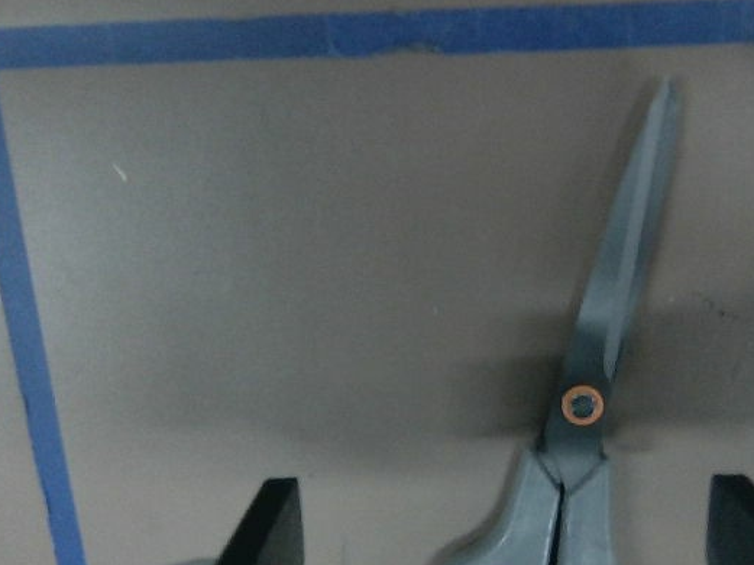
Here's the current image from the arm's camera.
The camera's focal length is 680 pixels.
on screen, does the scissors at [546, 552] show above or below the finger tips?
In the photo, the scissors at [546, 552] is below the finger tips.

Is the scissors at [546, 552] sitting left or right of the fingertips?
Pretty sure it's right.

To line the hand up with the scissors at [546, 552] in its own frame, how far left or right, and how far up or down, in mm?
It's 15mm right and 39mm down in the gripper's frame.

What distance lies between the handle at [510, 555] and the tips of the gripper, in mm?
approx 57mm

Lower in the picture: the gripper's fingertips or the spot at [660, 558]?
In the picture, the spot at [660, 558] appears lower than the gripper's fingertips.

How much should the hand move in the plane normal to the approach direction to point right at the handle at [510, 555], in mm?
The alignment correction needed for the handle at [510, 555] in the tool frame is 4mm right and 41mm down.

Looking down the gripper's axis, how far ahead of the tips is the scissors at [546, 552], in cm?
3.8cm forward.

